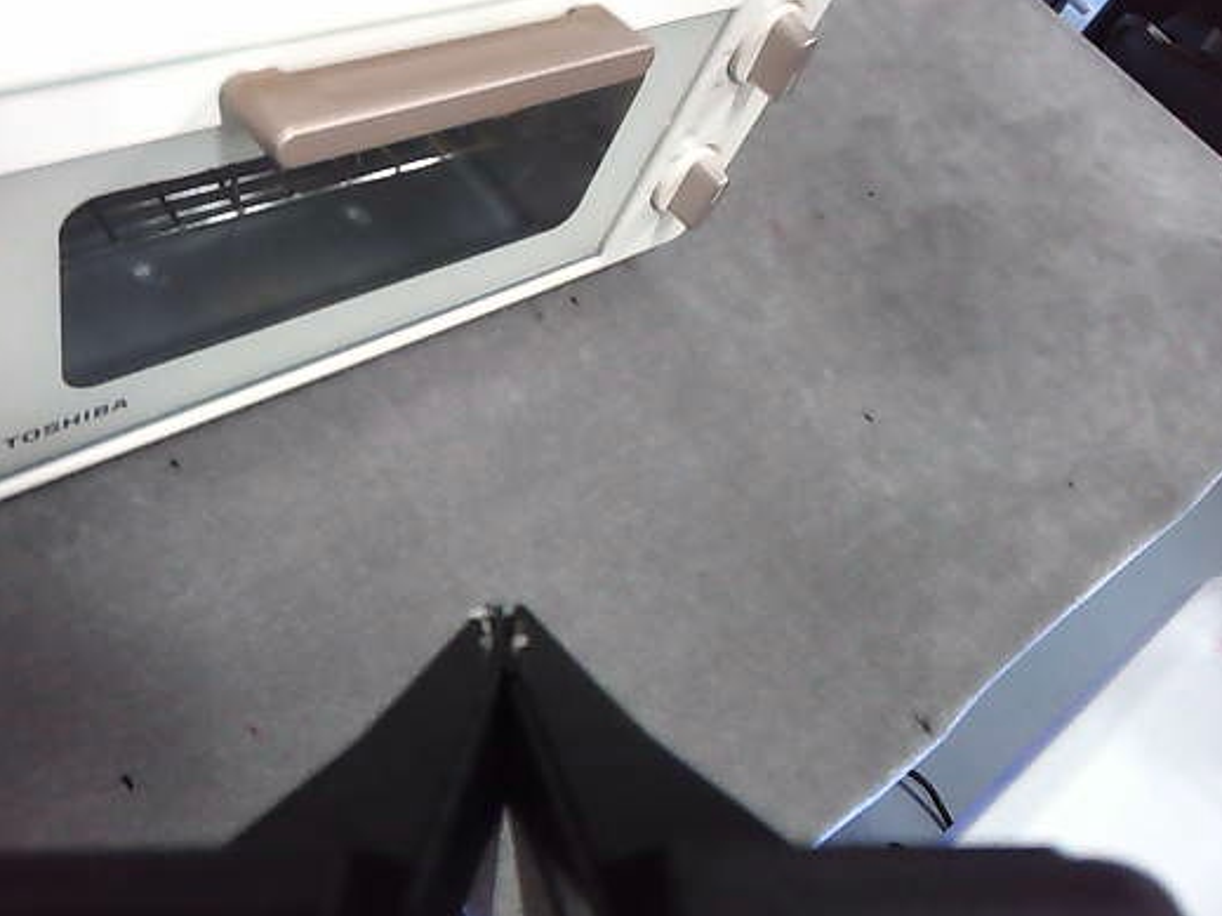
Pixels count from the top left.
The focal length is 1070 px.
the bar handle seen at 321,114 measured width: 0.024 m
